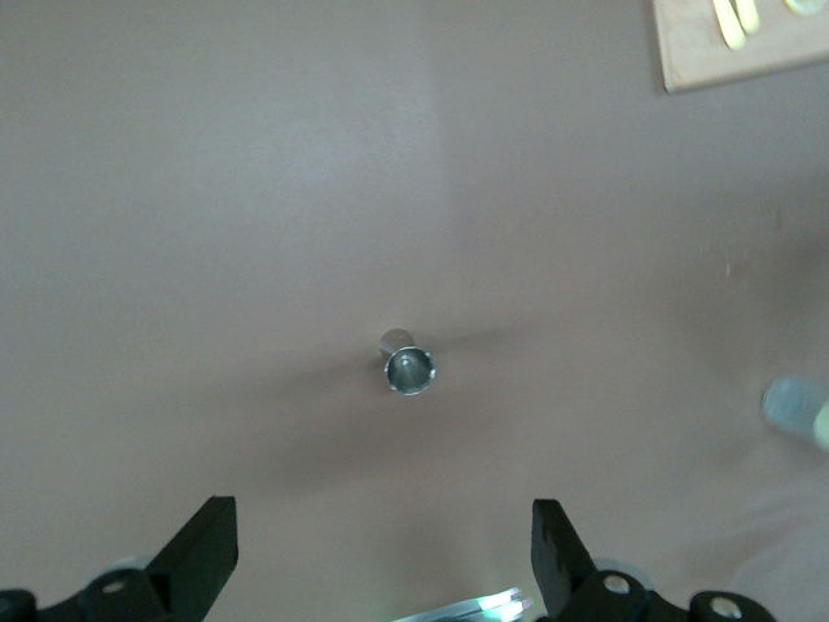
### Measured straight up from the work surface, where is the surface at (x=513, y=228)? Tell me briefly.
It's 0.0 centimetres up.

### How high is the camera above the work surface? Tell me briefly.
It's 57.3 centimetres up.

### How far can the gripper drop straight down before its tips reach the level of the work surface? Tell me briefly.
I'd estimate 42.3 centimetres.

